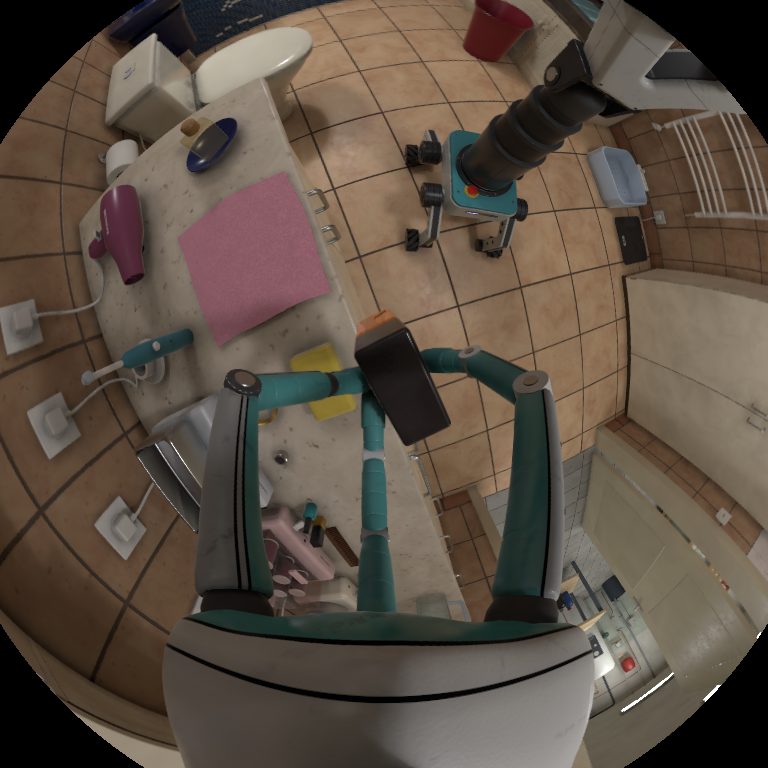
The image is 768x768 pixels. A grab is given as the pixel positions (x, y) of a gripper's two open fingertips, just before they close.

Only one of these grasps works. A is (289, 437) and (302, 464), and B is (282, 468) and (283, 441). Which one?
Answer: B

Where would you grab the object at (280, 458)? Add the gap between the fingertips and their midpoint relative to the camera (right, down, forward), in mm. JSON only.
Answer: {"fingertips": [[270, 448], [294, 460]], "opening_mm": 46, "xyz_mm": [-174, 121, 433]}

